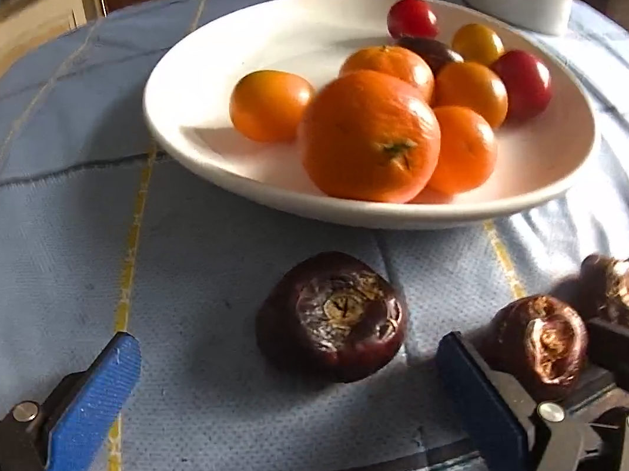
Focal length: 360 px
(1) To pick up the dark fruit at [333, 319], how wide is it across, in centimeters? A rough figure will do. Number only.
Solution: 4
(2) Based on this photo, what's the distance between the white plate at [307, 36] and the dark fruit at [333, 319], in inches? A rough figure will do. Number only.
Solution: 9
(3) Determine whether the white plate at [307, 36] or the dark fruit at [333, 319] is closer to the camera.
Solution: dark fruit
